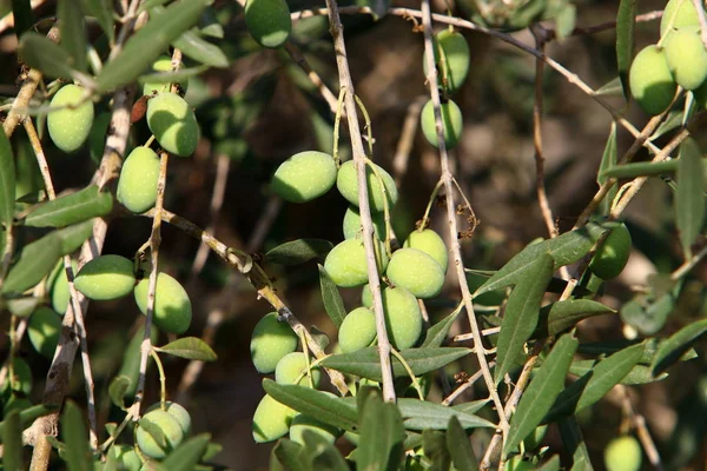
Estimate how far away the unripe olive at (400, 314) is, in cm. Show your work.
Opposite edges: (397, 287), (405, 349)
True size ≈ 2.2 cm
Size in pixels = √((405 - 397)² + (349 - 287)²) = 63 px
Focal length ≈ 3740 px
Depth = focal length × true size / size in pixels = 3740 × 2.2 / 63 = 130.6 cm
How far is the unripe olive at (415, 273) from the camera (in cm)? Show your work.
Opposite edges: (390, 258), (442, 286)
True size ≈ 2.1 cm
Size in pixels = √((442 - 390)² + (286 - 258)²) = 59 px
Depth = focal length × true size / size in pixels = 3740 × 2.1 / 59 = 133.1 cm
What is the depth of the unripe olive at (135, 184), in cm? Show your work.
Opposite edges: (143, 145), (133, 213)
True size ≈ 2.4 cm
Size in pixels = √((143 - 133)² + (213 - 145)²) = 69 px
Depth = focal length × true size / size in pixels = 3740 × 2.4 / 69 = 130.1 cm
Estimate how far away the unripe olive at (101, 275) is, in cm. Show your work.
Opposite edges: (73, 280), (136, 280)
True size ≈ 2.2 cm
Size in pixels = 136 - 73 = 63 px
Depth = focal length × true size / size in pixels = 3740 × 2.2 / 63 = 130.6 cm
